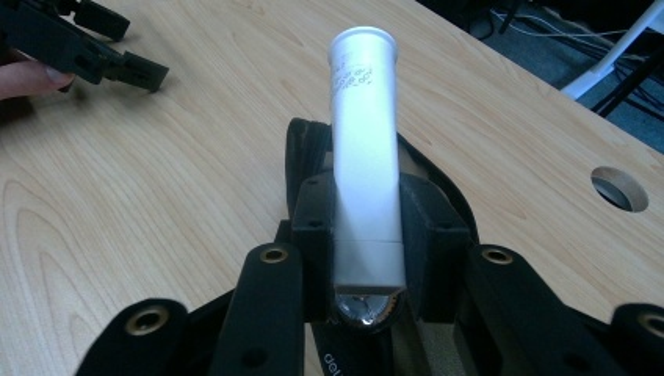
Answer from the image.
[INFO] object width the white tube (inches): 0.7
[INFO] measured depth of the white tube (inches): 4.0
